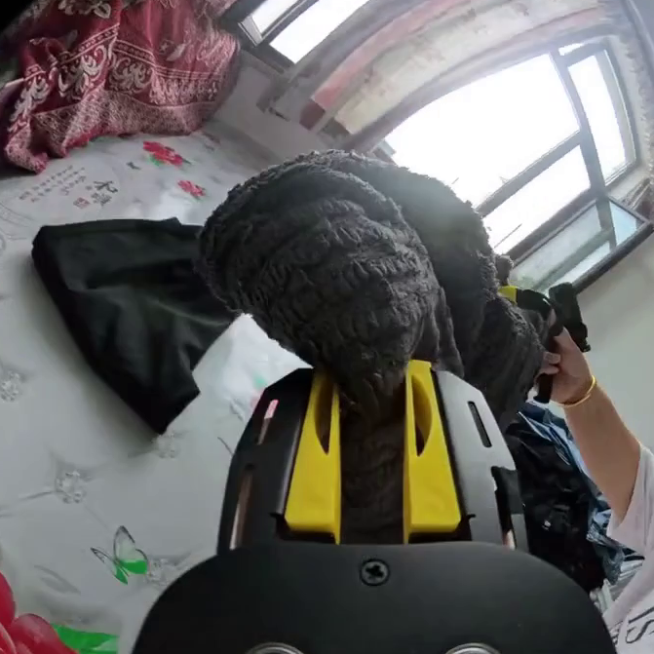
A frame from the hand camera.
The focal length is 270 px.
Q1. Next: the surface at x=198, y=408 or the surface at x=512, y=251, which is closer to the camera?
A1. surface at x=198, y=408

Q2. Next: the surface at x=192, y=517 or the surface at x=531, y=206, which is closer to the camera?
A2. surface at x=192, y=517

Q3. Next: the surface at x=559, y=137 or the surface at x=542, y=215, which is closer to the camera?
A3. surface at x=559, y=137

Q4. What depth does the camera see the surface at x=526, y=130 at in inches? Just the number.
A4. 47

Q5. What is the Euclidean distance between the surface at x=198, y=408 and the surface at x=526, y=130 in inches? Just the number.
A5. 84

